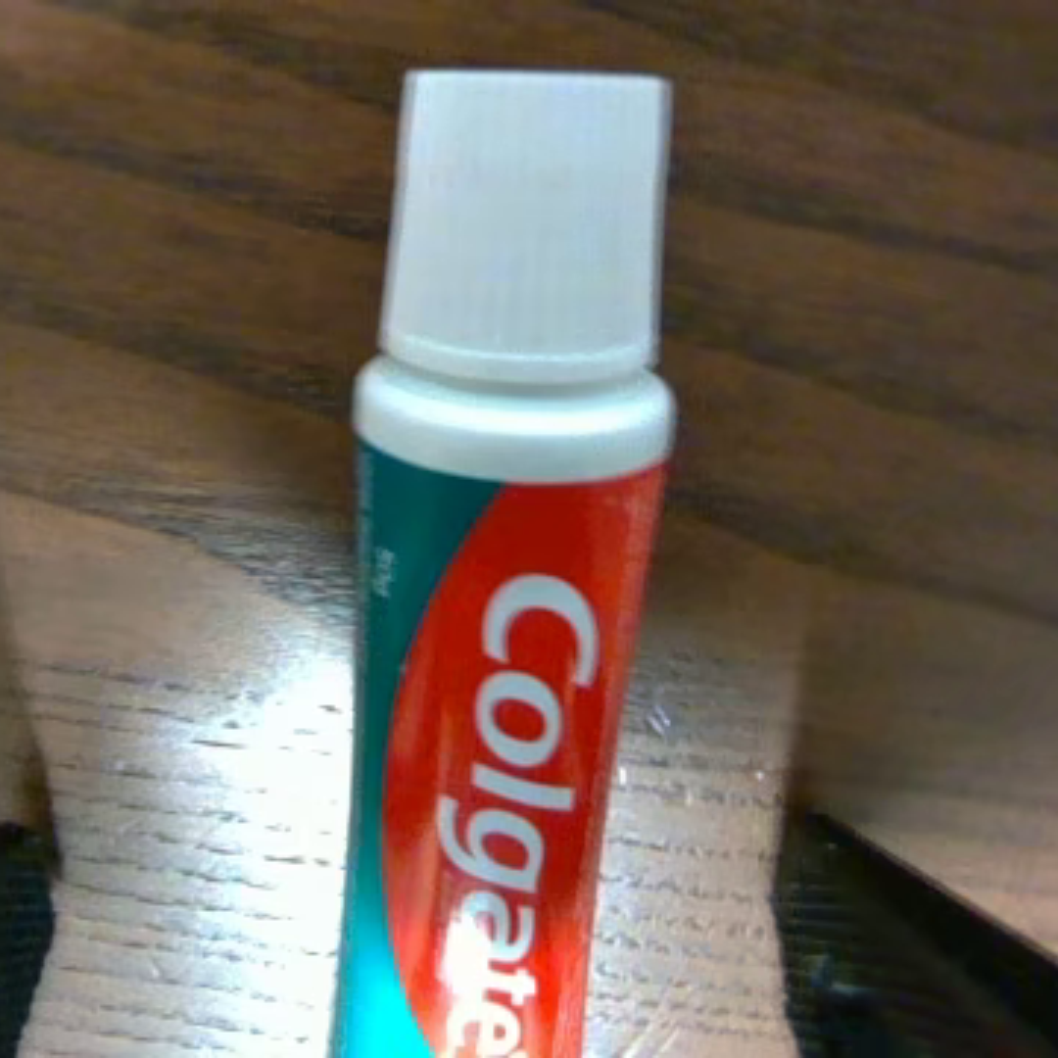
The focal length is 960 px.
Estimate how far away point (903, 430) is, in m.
0.08
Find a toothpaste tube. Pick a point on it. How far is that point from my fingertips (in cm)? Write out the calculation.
Where the fingertips would meet: pixel (379, 869), depth ≈ 9.5 cm
Toothpaste tube: pixel (515, 409), depth ≈ 5.8 cm
Ahead = object depth - fingertip depth = 5.8 - 9.5 = -3.7 cm
Right of the fingertips ≈ 0.9 cm
Down from the fingertips ≈ -4.1 cm
Distance = √(ahead² + right² + down²) = √((-3.7)² + 0.9² + (-4.1)²) = 5.6 cm
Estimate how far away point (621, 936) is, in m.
0.10
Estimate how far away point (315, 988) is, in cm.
10.4
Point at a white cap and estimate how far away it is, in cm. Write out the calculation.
Position in the image: (536, 148)
Edge pixels: (516, 381), (533, 73)
Size in the image = √((533 - 516)² + (381 - 73)²) = 308 px
True size ≈ 1.8 cm
Distance = focal length · true size / size in the image = 960 · 1.8 / 308 = 5.6 cm
